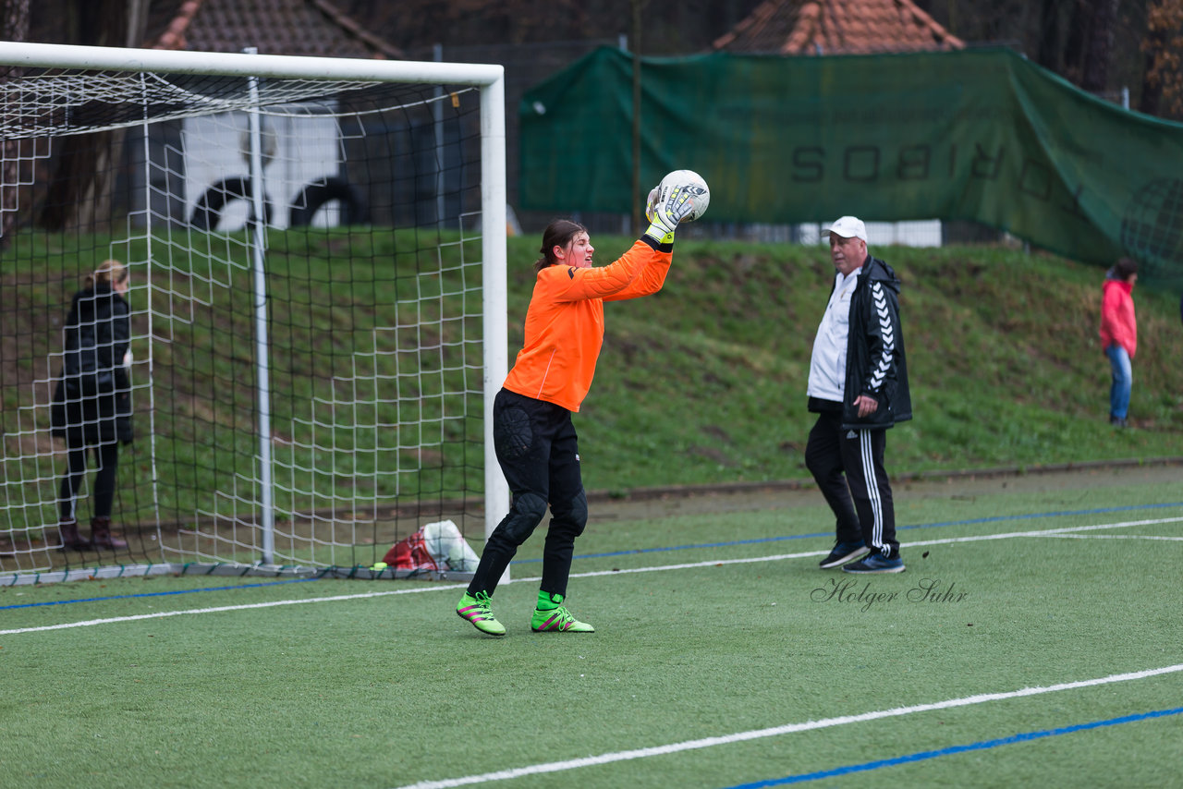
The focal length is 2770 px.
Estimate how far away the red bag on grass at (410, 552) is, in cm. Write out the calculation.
Opposite edges: (382, 559), (434, 559)
Physical span ≈ 32.4 cm
Span in the image = 434 − 382 = 52 px
Depth = focal length × physical span / span in the image = 2770 × 32.4 / 52 = 1725.9 cm
